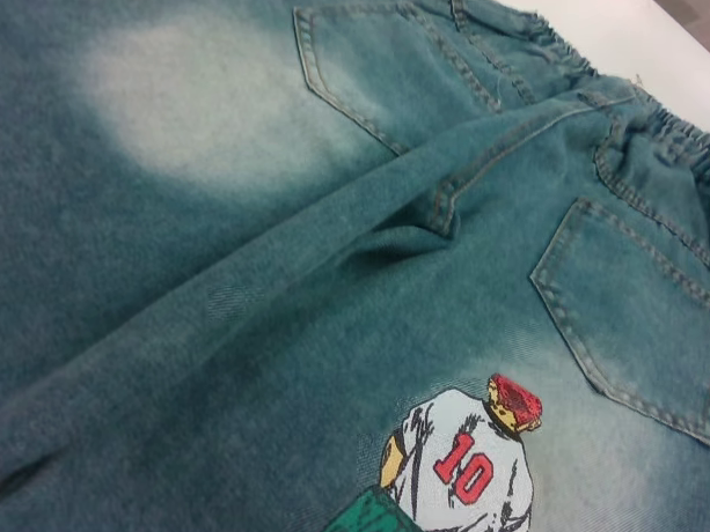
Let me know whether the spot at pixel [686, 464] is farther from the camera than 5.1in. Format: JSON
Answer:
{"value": true}
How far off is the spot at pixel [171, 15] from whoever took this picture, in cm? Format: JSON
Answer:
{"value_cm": 33.1}
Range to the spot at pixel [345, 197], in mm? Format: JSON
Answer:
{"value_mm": 261}
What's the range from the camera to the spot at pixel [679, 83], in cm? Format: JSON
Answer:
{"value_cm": 65.6}
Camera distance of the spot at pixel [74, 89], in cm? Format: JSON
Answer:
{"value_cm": 27.2}
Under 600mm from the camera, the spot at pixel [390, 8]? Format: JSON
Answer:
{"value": true}
